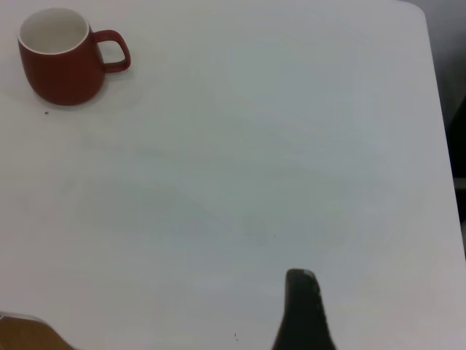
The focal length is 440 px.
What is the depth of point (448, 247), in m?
0.508
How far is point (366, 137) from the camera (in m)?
0.579
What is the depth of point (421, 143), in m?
0.580
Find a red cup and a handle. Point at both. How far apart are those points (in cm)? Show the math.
Red cup: at (65, 68), depth: about 50.9 cm
Handle: at (104, 36), depth: about 55.4 cm
Offset in the image plane: about 6.1 cm
Depth offset = 55.4 - 50.9 = 4.5 cm
Straight-line distance = sqrt(offset in the image plane^2 + depth offset^2) = sqrt(6.1^2 + 4.5^2) = 7.6 cm
